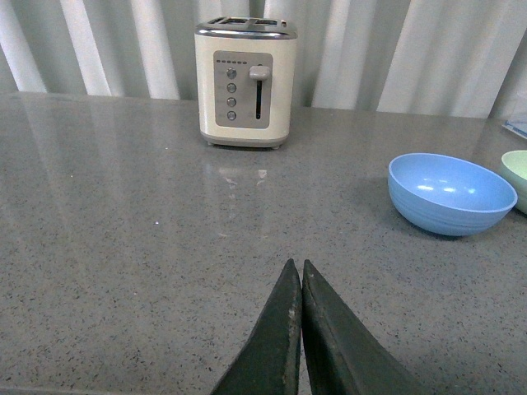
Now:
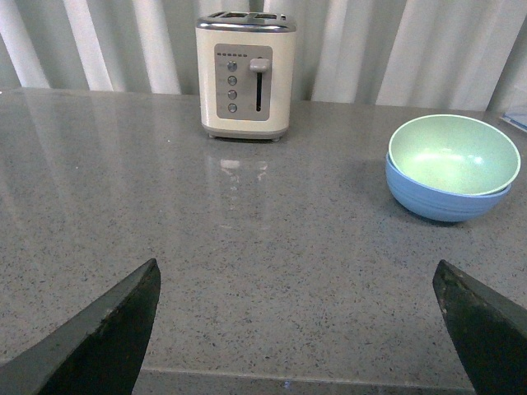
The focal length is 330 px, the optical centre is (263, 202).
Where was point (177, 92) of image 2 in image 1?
[176, 97]
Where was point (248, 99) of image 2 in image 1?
[247, 107]
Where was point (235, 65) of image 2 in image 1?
[234, 72]
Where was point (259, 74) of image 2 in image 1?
[259, 82]
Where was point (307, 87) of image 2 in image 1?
[307, 93]
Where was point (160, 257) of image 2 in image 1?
[156, 272]
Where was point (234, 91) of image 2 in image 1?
[233, 99]
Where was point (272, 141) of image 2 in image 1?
[272, 149]
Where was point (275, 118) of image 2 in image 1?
[275, 126]
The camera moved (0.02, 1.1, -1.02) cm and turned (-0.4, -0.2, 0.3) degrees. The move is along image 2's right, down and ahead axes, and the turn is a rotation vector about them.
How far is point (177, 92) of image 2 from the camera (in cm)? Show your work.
Same point in image 1: (176, 97)
Lens distortion: small
Without the rotation = (176, 97) rotated by (0.4, 0.2, -0.3) degrees = (176, 95)
Shift in y = 95 - 92 = 3 px, too small to triangulate
Estimated depth ~ 79.6 cm
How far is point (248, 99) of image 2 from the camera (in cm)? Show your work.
Same point in image 1: (247, 107)
Lens distortion: small
Without the rotation = (247, 107) rotated by (0.4, 0.2, -0.3) degrees = (248, 105)
Shift in y = 105 - 99 = 6 px, too small to triangulate
Estimated depth ~ 50.3 cm
